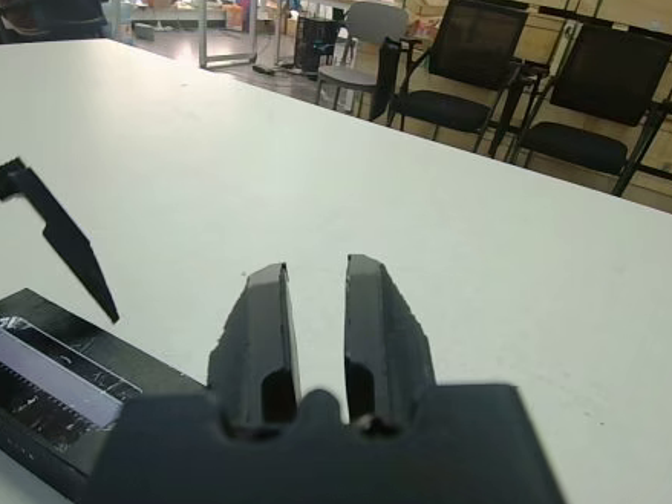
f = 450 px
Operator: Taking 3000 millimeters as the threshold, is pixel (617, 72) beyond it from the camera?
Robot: no
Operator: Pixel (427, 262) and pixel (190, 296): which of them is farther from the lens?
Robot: pixel (427, 262)
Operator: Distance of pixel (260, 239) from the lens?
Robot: 349 millimeters
